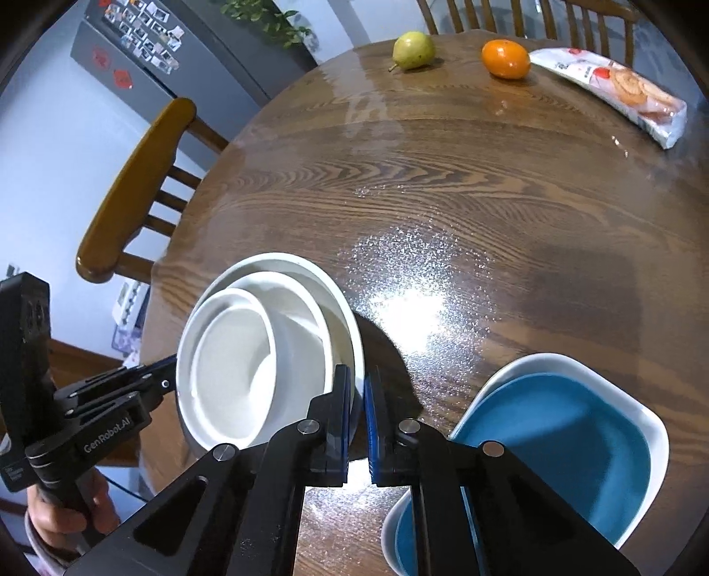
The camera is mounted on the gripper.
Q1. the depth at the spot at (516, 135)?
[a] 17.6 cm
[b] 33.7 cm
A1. a

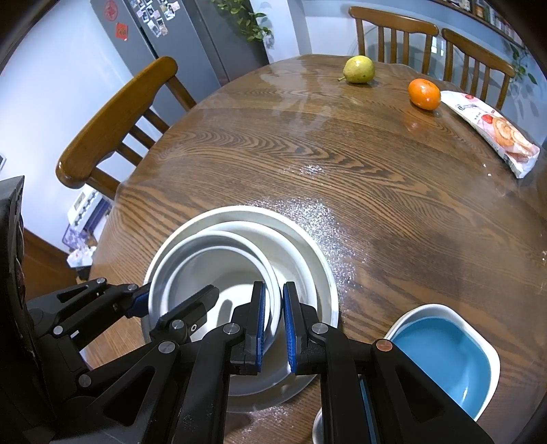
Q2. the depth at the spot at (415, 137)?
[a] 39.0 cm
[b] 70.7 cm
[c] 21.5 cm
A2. c

